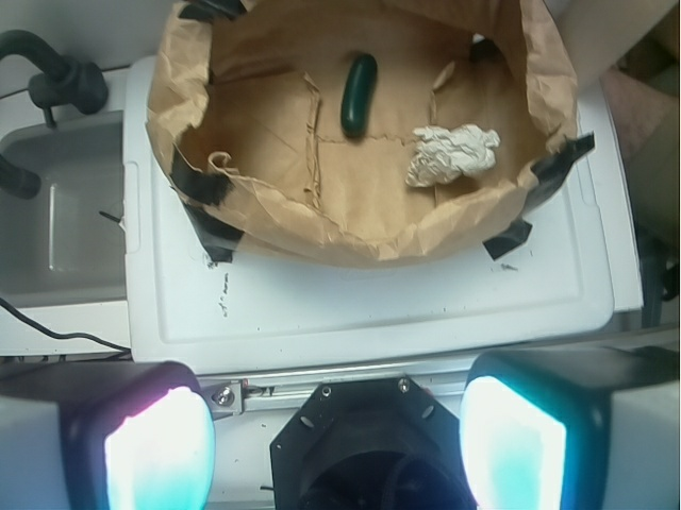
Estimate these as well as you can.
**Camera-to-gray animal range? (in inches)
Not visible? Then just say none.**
none

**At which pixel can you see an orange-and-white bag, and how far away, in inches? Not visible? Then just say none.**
none

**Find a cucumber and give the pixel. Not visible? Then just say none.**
x=360, y=95

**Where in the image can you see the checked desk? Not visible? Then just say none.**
none

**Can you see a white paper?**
Yes.

